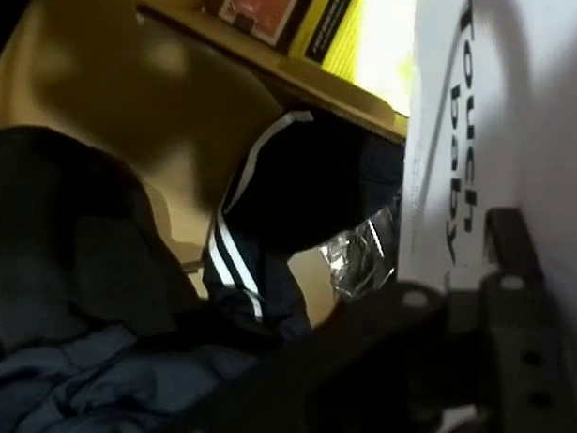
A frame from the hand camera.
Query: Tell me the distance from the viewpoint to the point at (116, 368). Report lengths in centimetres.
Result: approximately 57.6 cm
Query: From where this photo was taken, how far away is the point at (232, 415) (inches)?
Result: approximately 3.8 in
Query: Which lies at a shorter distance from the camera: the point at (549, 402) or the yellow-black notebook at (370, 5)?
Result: the point at (549, 402)
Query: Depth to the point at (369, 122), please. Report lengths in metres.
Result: approximately 0.520 m
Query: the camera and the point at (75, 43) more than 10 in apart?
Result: yes
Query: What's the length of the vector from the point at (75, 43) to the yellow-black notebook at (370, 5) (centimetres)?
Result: approximately 32.2 cm
